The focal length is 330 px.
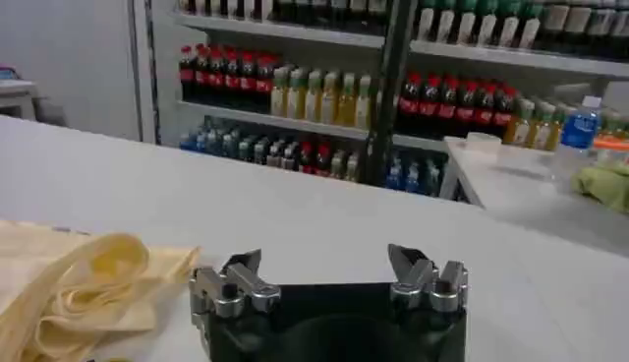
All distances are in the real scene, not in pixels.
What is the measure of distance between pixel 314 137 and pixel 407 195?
0.967m

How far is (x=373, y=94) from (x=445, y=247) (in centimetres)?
91.8

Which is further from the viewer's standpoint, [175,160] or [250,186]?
[175,160]

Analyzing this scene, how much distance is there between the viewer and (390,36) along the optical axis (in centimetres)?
109.9

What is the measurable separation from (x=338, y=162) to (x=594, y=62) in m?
0.988

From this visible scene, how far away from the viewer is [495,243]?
1.601 ft

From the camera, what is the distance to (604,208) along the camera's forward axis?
0.677m

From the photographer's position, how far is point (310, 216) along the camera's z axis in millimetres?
498

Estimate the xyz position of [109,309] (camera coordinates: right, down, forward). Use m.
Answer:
(-0.174, 0.102, 0.269)

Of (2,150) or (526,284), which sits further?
(2,150)

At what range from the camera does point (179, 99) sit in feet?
4.814

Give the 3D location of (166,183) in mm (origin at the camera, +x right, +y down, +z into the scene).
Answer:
(-256, -6, 547)

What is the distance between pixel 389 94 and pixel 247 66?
0.610 metres

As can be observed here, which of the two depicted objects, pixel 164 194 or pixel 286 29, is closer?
pixel 164 194

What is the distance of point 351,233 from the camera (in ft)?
1.530

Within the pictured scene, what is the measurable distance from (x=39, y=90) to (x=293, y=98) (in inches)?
83.22

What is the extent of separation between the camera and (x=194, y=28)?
5.079ft

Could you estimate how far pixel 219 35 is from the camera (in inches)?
64.34

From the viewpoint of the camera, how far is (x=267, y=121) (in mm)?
1385

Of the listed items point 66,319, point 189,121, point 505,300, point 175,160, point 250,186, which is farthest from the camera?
point 189,121

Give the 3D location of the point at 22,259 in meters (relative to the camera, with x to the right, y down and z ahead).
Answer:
(-0.308, 0.075, 0.335)

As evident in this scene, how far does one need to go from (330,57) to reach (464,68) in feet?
2.012

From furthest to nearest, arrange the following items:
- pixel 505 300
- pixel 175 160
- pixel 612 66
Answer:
pixel 612 66 → pixel 175 160 → pixel 505 300
